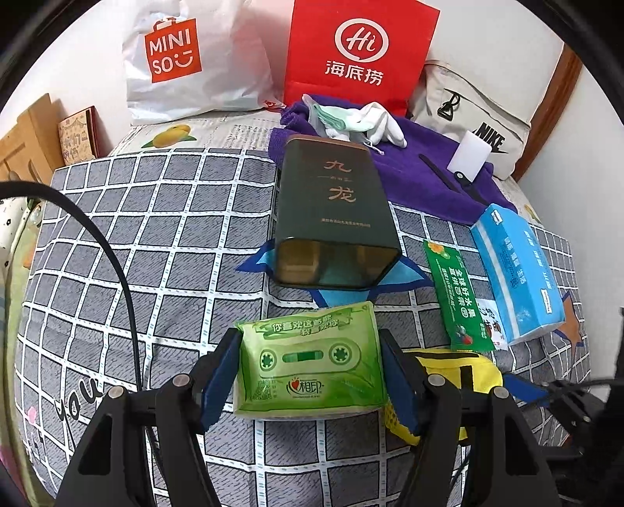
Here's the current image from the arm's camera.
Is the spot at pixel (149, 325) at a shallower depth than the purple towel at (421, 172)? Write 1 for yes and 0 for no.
1
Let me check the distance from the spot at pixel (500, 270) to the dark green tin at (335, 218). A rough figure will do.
Estimated: 210 mm.
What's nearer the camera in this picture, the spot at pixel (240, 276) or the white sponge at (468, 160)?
The spot at pixel (240, 276) is in front.
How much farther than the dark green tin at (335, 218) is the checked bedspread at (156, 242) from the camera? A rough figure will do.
It's 38 mm deeper.
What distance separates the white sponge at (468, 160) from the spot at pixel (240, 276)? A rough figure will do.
I get 377 mm.
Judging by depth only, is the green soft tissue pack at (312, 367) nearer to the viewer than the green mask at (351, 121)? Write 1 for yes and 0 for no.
1
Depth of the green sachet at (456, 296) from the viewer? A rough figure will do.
Approximately 192 mm.
